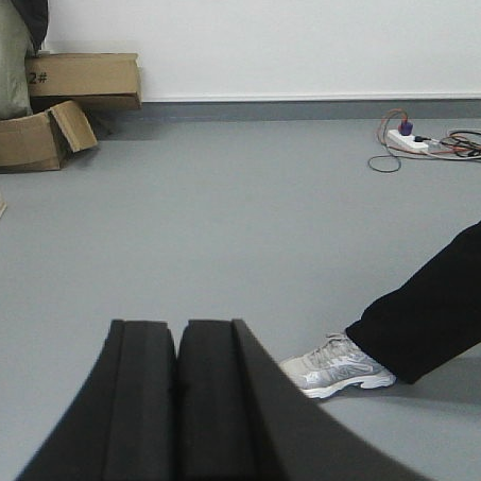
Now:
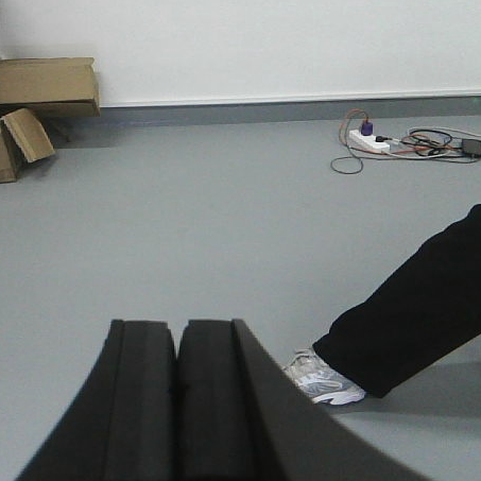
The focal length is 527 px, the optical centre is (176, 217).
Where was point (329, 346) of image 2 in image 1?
[361, 331]
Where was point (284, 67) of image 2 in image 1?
[324, 65]
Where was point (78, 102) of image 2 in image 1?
[121, 96]
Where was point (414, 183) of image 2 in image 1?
[452, 182]
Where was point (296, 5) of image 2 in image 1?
[339, 5]
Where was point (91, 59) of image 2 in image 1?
[135, 55]
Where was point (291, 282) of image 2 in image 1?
[325, 273]
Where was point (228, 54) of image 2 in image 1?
[269, 52]
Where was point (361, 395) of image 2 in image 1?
[391, 380]
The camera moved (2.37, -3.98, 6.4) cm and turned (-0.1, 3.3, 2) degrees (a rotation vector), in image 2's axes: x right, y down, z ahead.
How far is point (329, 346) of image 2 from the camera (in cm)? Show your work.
Same point in image 1: (361, 331)
Lens distortion: small
Corrected for the turn = (361, 331) rotated by (0.1, -3.3, -2) degrees = (331, 322)
Shift in y = 322 - 346 = -24 px
Pixels from centre = 322 - 217 = 105 px
Depth = (focal length * move down - pixels from centre * move ahead) / shift = (527 * (-3.98) - 105 * 6.4) / (-24) = (-2097.46 - 672) / (-24) = -2769.46 / (-24) = 115.4 cm
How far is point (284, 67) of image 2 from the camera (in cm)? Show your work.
Same point in image 1: (324, 65)
Lens distortion: small
Corrected for the turn = (324, 65) rotated by (0.1, -3.3, -2) degrees = (287, 62)
Shift in y = 62 - 67 = -5 px, too small to triangulate
Estimated depth ≈ 247.4 cm
